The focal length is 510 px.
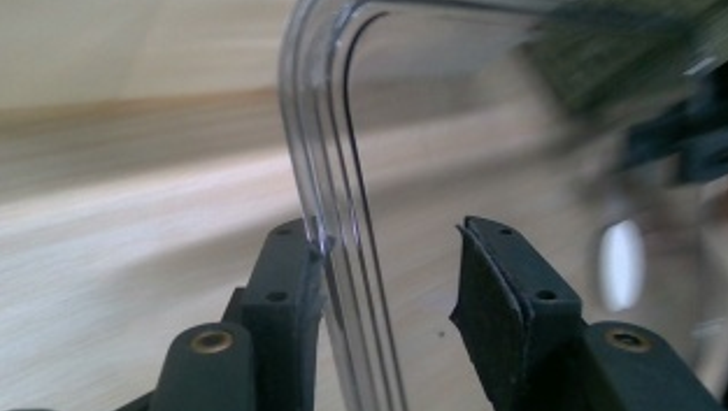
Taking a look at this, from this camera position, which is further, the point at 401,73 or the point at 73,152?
the point at 401,73

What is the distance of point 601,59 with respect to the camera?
32.7cm

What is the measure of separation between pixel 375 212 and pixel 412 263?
0.025 m

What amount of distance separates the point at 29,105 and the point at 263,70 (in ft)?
0.238

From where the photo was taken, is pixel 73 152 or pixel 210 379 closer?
pixel 210 379

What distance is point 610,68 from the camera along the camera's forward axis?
0.325m

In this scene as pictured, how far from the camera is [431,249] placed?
208 mm

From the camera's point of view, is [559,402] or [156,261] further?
[156,261]

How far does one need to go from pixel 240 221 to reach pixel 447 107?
0.499ft

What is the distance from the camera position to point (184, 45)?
0.138 m

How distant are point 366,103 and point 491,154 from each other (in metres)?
0.088

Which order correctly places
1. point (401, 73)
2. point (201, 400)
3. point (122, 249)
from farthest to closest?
point (401, 73)
point (122, 249)
point (201, 400)

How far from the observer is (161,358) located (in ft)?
0.403

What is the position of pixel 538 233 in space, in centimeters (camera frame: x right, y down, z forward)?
(9.2, 1.5, 27.0)

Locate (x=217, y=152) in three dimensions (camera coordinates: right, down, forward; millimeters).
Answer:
(-48, -17, 164)

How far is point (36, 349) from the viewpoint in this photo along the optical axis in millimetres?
107

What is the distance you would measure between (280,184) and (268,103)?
0.114 ft

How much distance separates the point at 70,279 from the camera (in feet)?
0.388

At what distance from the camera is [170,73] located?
14.8cm

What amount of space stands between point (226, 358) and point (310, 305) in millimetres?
20

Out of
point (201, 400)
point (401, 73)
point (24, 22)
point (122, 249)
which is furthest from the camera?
point (401, 73)

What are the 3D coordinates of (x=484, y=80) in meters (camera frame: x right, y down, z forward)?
(0.074, -0.077, 0.315)

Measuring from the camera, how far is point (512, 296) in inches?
2.96
